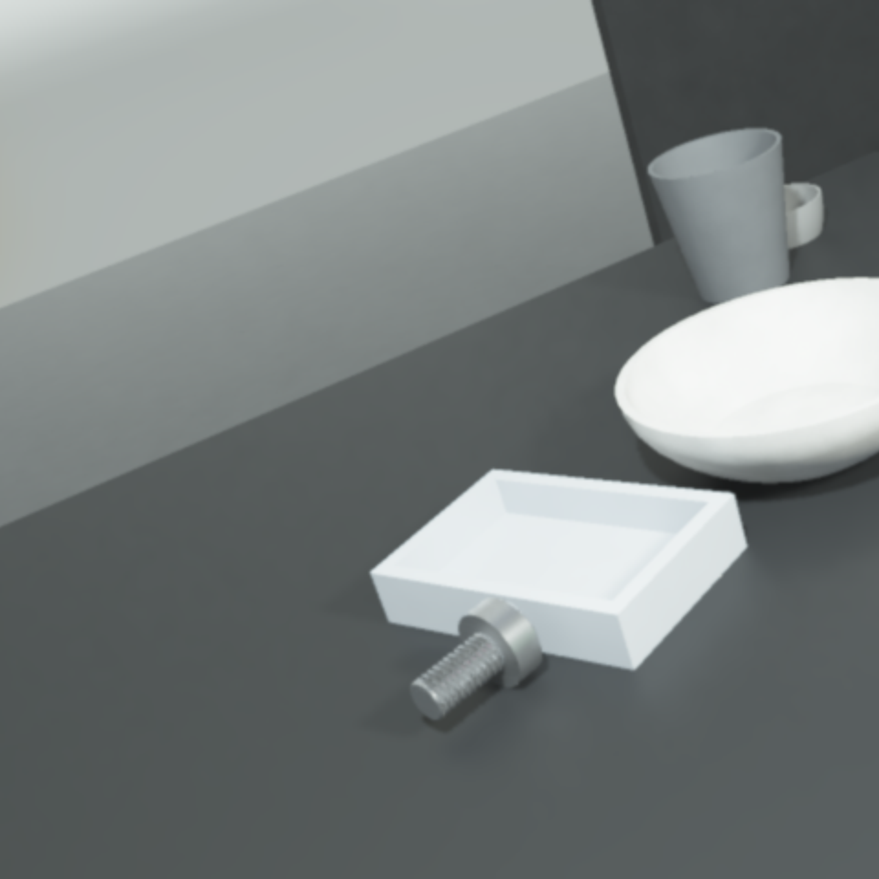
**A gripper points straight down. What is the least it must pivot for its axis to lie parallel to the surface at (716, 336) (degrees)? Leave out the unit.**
23

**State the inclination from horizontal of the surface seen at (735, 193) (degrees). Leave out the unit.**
82

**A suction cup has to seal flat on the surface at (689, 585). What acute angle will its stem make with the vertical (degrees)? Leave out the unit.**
90

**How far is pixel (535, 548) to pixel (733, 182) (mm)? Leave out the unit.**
314

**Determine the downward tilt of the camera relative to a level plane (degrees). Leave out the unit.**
23

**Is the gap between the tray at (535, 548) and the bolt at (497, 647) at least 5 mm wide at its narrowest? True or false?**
True

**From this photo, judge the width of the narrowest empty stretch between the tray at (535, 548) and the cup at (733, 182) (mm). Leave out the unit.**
261

